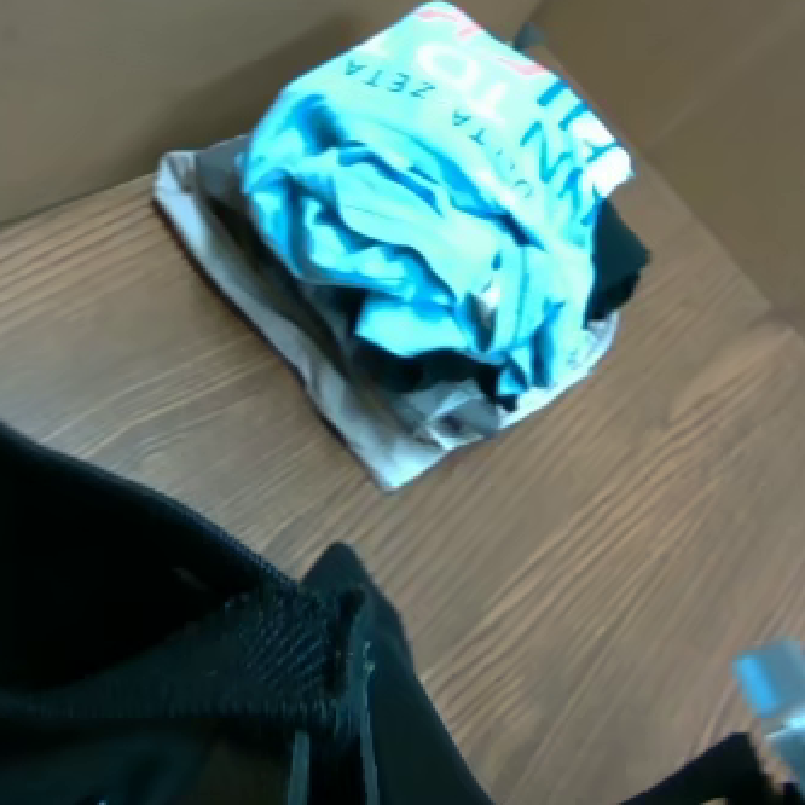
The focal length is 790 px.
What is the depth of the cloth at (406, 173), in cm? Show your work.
Actual size ≈ 22.7 cm
Opposite edges: (283, 91), (589, 295)
Size in pixels = √((589 - 283)² + (295 - 91)²) = 368 px
Depth = focal length · actual size / size in pixels = 790 · 22.7 / 368 = 48.7 cm
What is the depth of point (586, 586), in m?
0.558
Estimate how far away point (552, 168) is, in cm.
49.7
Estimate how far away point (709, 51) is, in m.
0.762
